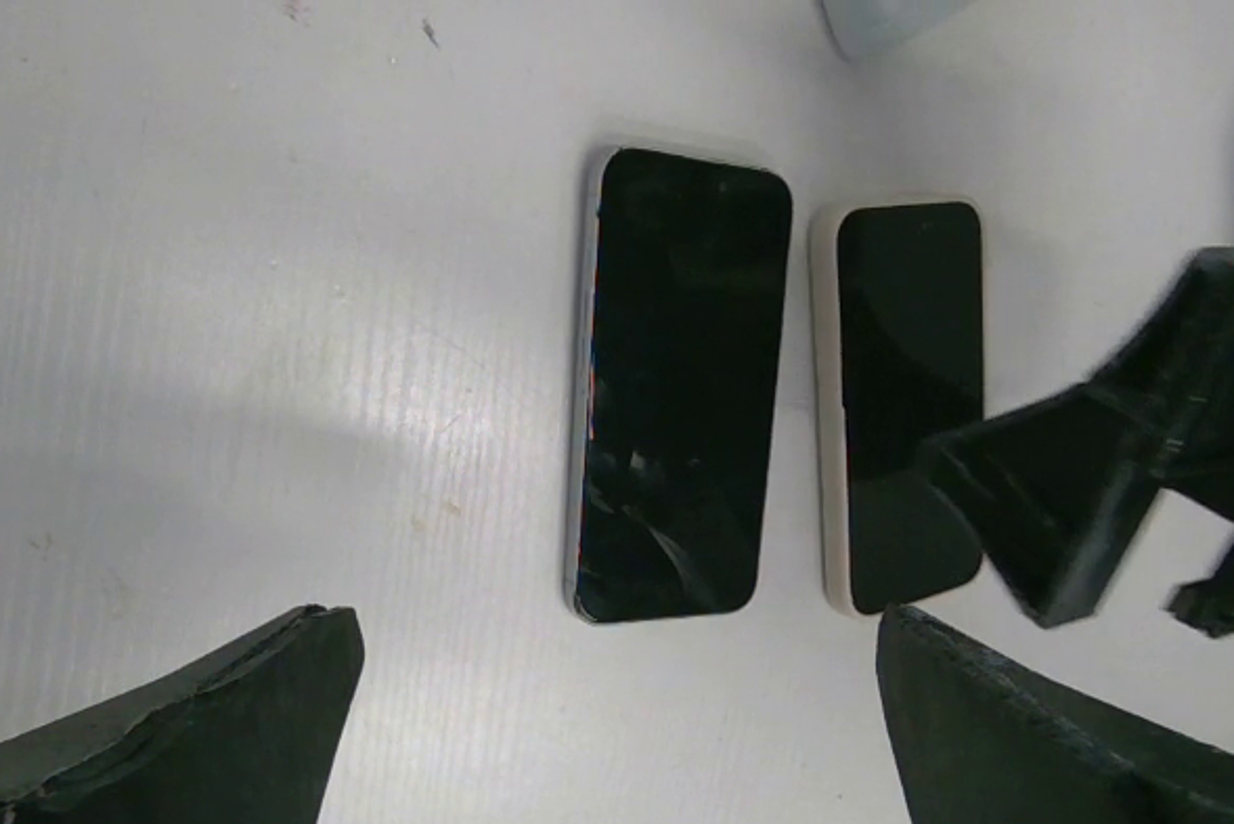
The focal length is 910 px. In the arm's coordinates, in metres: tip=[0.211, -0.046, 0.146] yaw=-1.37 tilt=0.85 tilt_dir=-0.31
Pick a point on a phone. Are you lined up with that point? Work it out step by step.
Phone: pixel (690, 219)
Going straight down, the gripper lands at: (398, 515)
Gap right in the image ≈ 0.089 m
Gap up in the image ≈ 0.086 m
Image right, in the arm's axes = (cos(yaw), sin(yaw)) = (cos(-1.37), sin(-1.37)) = (0.199, -0.980)
Image up, in the arm's axes = (-sin(yaw), cos(yaw)) = (0.980, 0.199)
Move = gap right × image right + gap up × image up = 0.089 × (0.199, -0.980) + 0.086 × (0.980, 0.199) = (0.102, -0.070) m
Goal = tip + move = (0.211, -0.046) + (0.102, -0.070) = (0.313, -0.116) m
Length of the move = √(0.102² + (-0.070)²) = 0.124 m
Lined up (within 0.02 m)? 0.124 ≥ 0.02, so no
